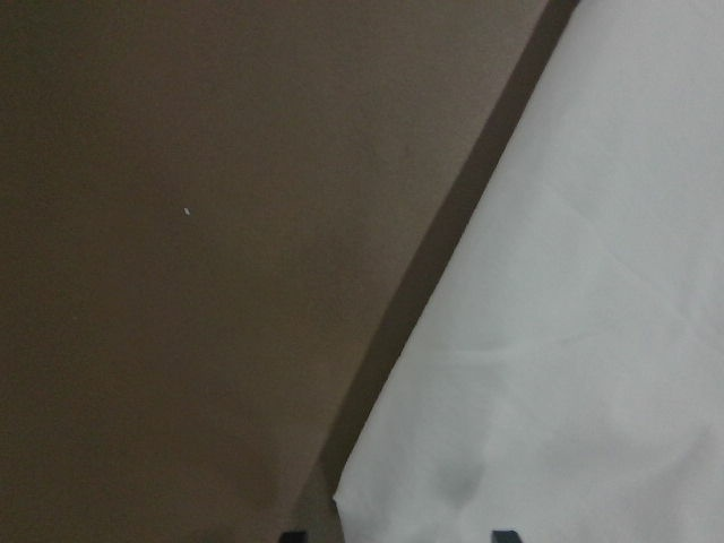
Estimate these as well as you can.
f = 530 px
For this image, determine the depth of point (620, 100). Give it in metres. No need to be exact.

around 0.20 m

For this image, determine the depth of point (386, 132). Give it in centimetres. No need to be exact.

around 17 cm

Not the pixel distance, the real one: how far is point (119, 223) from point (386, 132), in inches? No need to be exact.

around 3 in

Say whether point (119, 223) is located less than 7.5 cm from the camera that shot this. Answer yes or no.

no

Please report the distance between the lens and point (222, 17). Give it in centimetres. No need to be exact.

around 16 cm

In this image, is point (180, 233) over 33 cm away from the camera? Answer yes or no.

no

